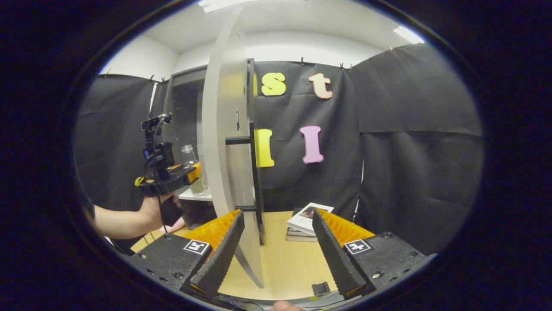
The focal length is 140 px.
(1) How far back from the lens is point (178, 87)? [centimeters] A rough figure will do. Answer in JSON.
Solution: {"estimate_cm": 42}
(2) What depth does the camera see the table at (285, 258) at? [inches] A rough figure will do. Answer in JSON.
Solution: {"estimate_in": 18}
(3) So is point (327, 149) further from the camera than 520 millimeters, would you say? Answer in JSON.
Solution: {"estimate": true}
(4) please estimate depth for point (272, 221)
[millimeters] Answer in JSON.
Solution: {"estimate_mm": 739}
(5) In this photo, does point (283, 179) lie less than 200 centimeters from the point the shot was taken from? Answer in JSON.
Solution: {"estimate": true}
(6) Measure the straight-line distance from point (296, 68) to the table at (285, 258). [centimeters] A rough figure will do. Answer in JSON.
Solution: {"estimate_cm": 150}
